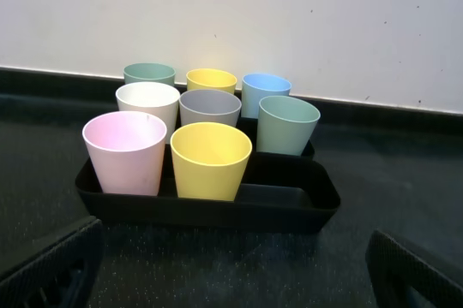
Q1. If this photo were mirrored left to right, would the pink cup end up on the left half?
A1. No

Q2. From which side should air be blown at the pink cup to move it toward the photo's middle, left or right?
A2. Left

